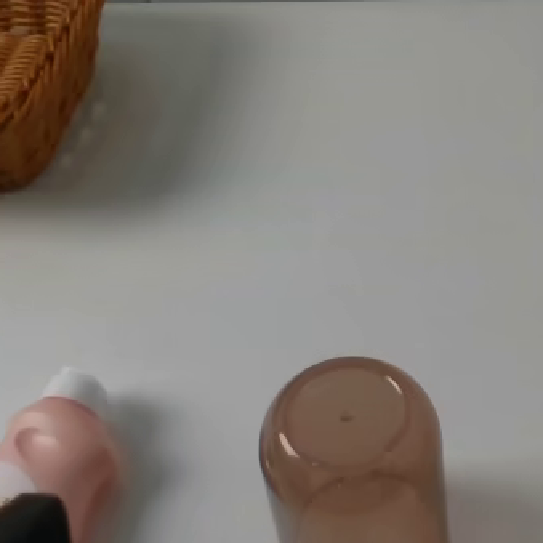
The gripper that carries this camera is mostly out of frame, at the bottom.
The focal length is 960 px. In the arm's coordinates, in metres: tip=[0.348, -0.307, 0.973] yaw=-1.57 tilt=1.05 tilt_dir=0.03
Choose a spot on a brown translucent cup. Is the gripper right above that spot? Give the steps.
Brown translucent cup: pixel (354, 489)
Going straight down, the gripper lands: below the image
Error right in the image ≈ -0.033 m
Error up in the image ≈ 0.087 m
Image right, in the arm's axes = (cos(yaw), sin(yaw)) = (cos(-1.57), sin(-1.57)) = (0.001, -1.000)
Image up, in the arm's axes = (-sin(yaw), cos(yaw)) = (1.000, 0.001)
Move = error right * image right + error up * image up = -0.033 * (0.001, -1.000) + 0.087 * (1.000, 0.001) = (0.087, 0.033) m
Target = tip + move = (0.348, -0.307) + (0.087, 0.033) = (0.435, -0.274) m
Length of the move = sqrt(0.087^2 + 0.033^2) = 0.093 m
Lined up (within 0.02 m)? 0.093 >= 0.02, so no
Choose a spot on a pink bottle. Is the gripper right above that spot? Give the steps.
Pink bottle: pixel (32, 473)
Going straight down, the gripper lands: below the image
Error right in the image ≈ -0.165 m
Error up in the image ≈ 0.122 m
Image right, in the arm's axes = (cos(yaw), sin(yaw)) = (cos(-1.57), sin(-1.57)) = (0.001, -1.000)
Image up, in the arm's axes = (-sin(yaw), cos(yaw)) = (1.000, 0.001)
Move = error right * image right + error up * image up = -0.165 * (0.001, -1.000) + 0.122 * (1.000, 0.001) = (0.122, 0.165) m
Target = tip + move = (0.348, -0.307) + (0.122, 0.165) = (0.470, -0.142) m
Length of the move = sqrt(0.122^2 + 0.165^2) = 0.205 m
Lined up (within 0.02 m)? 0.205 >= 0.02, so no
